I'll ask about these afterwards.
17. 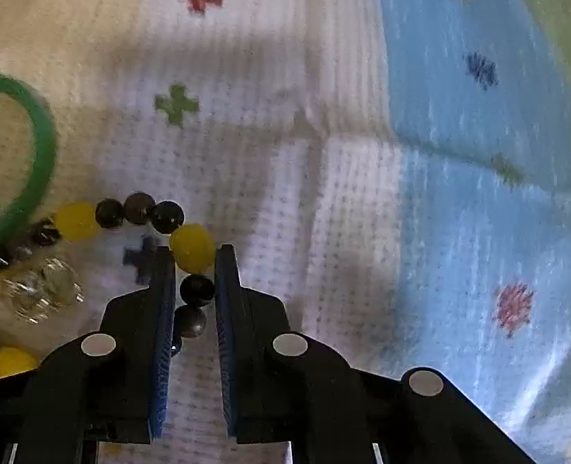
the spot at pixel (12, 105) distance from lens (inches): 5
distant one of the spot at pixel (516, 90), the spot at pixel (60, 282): spot at pixel (516, 90)
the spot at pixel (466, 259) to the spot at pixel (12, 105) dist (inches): 7
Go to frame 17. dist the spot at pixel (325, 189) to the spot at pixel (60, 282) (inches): 4
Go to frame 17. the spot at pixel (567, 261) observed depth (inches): 7
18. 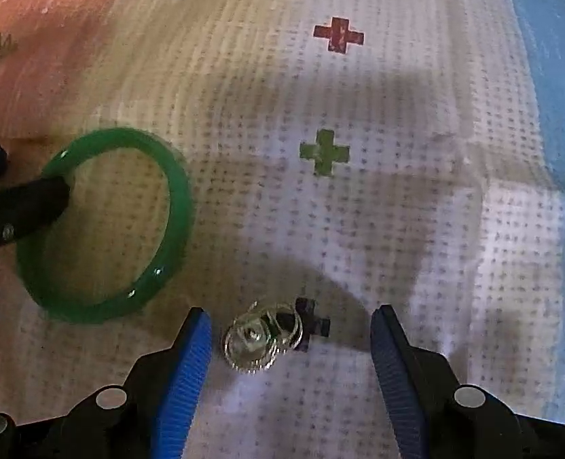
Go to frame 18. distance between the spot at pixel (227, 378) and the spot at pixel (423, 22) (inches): 6
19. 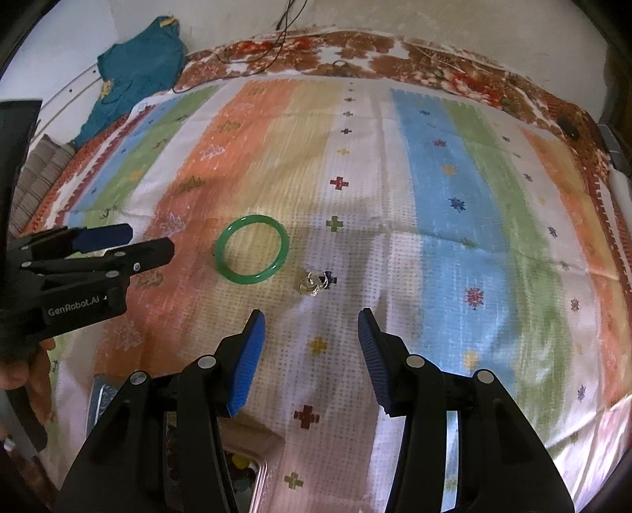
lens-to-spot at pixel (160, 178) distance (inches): 12
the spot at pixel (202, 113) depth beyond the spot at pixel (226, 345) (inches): 11
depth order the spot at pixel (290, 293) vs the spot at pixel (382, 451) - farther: spot at pixel (290, 293)
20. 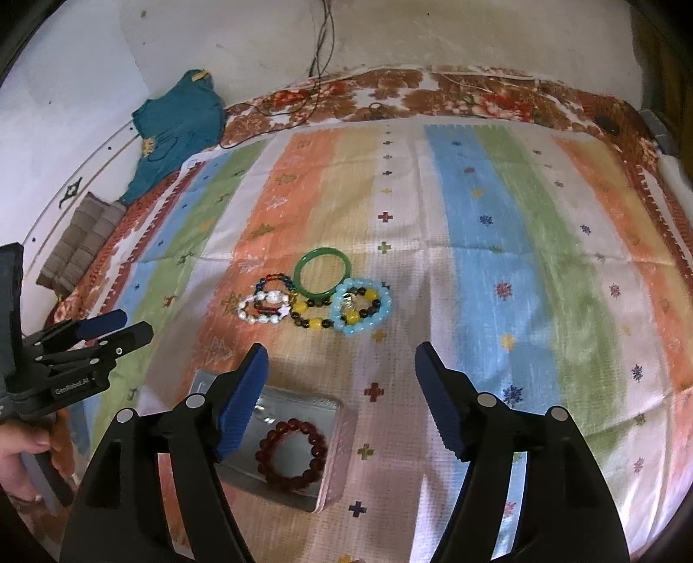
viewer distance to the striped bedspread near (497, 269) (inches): 11
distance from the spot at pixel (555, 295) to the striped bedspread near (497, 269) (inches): 3
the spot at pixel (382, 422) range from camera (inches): 8
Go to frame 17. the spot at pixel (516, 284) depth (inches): 6
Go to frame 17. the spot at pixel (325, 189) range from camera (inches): 6
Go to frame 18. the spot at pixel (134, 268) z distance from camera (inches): 5
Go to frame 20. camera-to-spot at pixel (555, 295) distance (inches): 10
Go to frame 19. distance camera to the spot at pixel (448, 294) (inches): 8
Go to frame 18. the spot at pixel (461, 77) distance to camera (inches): 6
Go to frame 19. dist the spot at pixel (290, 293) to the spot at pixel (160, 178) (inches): 11
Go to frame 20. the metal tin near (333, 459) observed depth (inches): 6
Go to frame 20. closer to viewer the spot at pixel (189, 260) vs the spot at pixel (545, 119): spot at pixel (189, 260)
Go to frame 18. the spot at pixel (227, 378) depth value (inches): 5
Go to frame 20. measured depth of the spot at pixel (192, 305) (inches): 13
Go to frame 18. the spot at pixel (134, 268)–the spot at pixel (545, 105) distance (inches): 7
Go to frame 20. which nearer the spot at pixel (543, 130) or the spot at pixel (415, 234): spot at pixel (415, 234)
